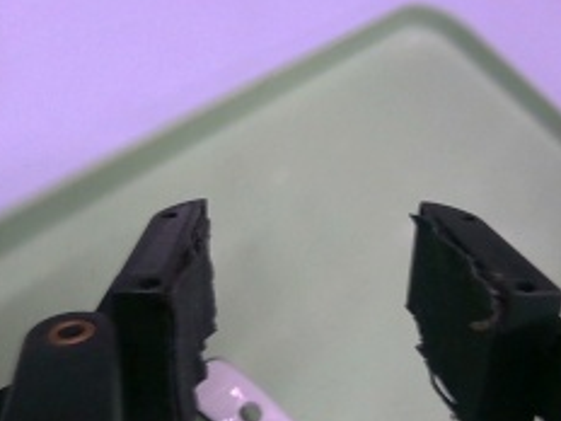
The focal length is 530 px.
- the surface at (51, 293) camera distance (mm): 151
- closer one (the surface at (516, 269), the surface at (528, 175)): surface at (516, 269)
- distance from camera to the surface at (76, 151) (mm): 183
- the surface at (538, 325) depth estimate (mm): 74
- the surface at (528, 175) / the surface at (76, 151) distance (mm): 220
- the surface at (139, 216) distance to camera (mm): 175
